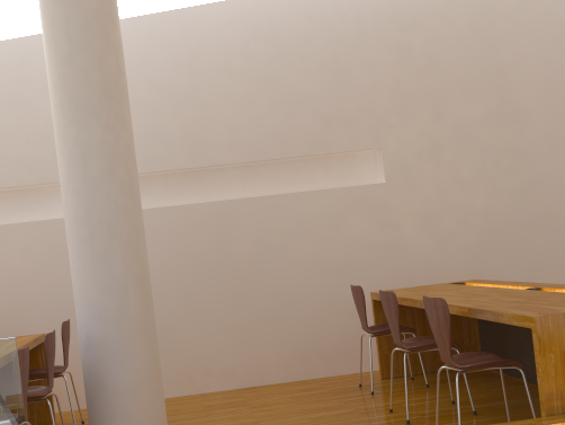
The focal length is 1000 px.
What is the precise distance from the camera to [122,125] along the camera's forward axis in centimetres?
545

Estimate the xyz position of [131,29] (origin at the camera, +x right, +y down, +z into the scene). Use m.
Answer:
(-1.10, -1.32, 7.31)

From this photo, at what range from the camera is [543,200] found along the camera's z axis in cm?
759

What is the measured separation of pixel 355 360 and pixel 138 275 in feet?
8.11

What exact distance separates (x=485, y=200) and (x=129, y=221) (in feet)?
10.4

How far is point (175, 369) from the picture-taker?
7.22 m

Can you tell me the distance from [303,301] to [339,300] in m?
0.27

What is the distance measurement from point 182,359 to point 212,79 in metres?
2.05

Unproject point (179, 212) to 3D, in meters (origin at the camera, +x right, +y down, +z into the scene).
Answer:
(-0.75, 0.00, 7.28)

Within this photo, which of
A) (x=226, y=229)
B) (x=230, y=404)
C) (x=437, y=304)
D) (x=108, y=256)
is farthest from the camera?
(x=226, y=229)

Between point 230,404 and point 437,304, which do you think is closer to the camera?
point 437,304

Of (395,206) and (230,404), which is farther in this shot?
(395,206)

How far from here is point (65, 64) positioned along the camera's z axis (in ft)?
17.7

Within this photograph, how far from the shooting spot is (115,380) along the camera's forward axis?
17.4ft

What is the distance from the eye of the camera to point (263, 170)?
759 cm

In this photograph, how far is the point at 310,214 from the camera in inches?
291

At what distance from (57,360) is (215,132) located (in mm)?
2000

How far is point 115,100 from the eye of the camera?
5.44 metres

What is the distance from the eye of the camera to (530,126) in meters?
7.60

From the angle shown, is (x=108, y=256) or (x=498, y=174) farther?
(x=498, y=174)

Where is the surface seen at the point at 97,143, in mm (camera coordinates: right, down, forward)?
(-988, -365, 5358)

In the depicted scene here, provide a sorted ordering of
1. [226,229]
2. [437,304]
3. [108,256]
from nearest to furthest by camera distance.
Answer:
[437,304] → [108,256] → [226,229]

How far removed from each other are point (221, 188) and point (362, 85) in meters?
1.31
